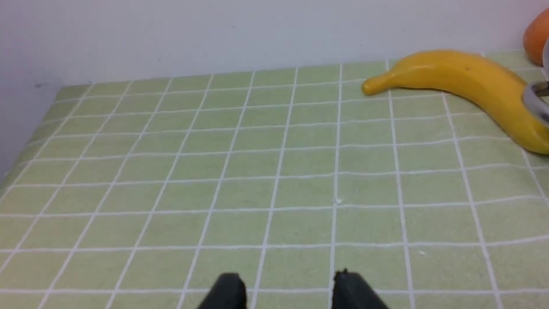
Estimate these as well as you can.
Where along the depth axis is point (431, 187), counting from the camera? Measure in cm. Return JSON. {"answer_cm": 39.9}
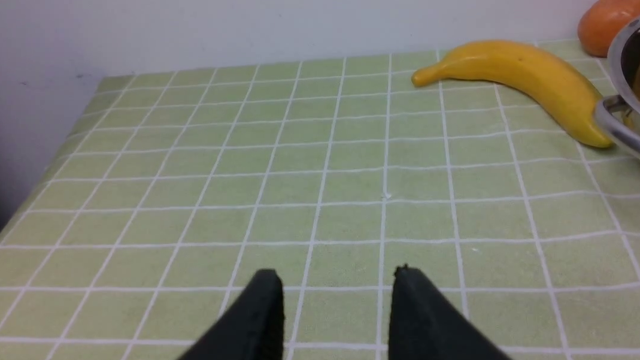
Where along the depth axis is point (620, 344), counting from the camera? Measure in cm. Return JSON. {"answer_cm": 28.0}
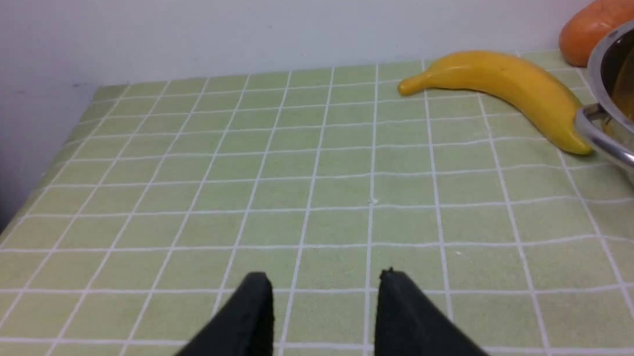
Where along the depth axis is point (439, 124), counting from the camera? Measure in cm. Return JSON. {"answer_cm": 47.3}
